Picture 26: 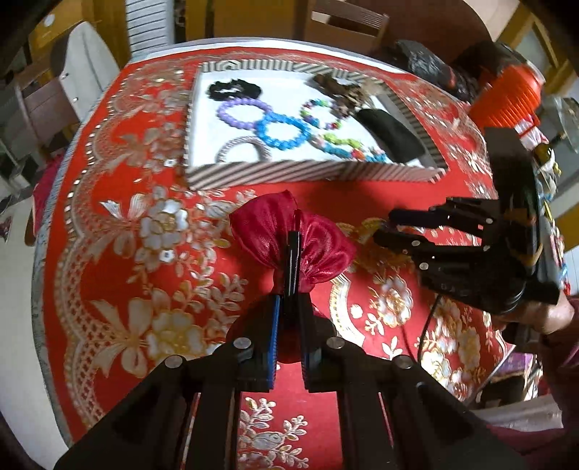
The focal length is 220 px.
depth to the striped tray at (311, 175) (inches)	8.4
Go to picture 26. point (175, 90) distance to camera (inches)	9.9
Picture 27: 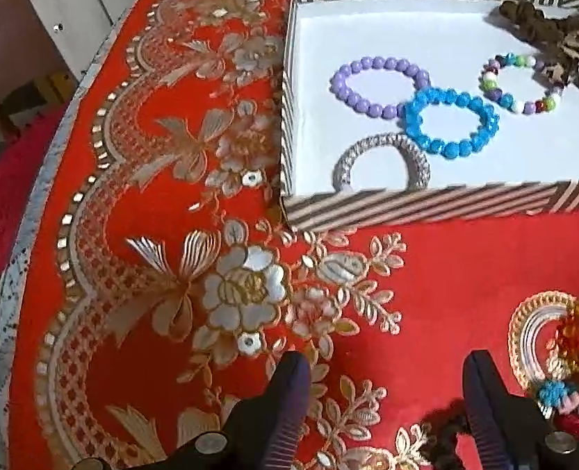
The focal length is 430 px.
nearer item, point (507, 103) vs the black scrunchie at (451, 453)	black scrunchie at (451, 453)
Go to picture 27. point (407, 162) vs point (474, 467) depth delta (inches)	3.4
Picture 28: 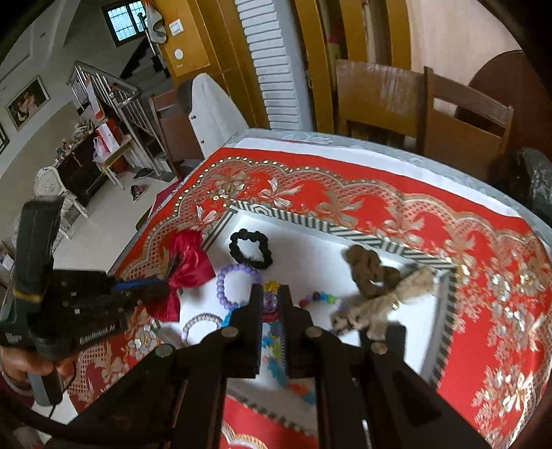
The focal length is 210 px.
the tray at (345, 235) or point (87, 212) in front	tray at (345, 235)
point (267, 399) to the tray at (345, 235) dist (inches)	8.6
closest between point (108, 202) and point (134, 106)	point (134, 106)
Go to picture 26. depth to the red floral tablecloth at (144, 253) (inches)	6.5
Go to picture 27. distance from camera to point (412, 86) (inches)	11.3
